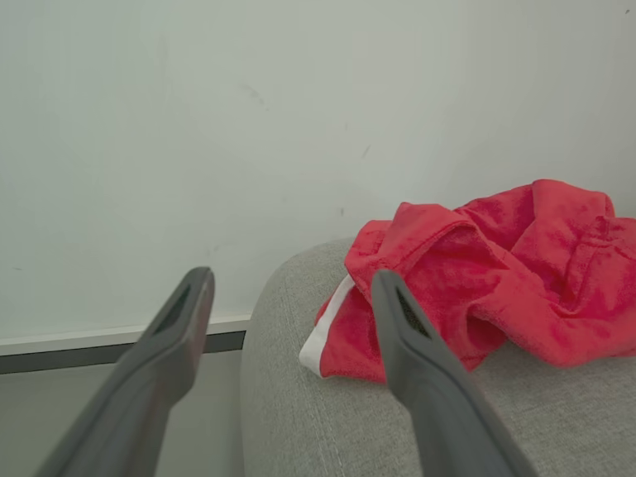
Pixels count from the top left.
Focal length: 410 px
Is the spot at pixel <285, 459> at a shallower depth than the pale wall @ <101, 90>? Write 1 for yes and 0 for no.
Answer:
1
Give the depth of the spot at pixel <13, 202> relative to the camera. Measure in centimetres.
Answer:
Looks like 50.7 centimetres.
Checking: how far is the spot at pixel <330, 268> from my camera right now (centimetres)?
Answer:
32.7 centimetres or so.
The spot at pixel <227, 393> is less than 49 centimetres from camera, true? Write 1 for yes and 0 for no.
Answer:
0
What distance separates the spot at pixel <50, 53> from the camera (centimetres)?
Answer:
Roughly 44.7 centimetres from the viewpoint.
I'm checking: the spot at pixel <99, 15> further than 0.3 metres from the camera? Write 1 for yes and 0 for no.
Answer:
1
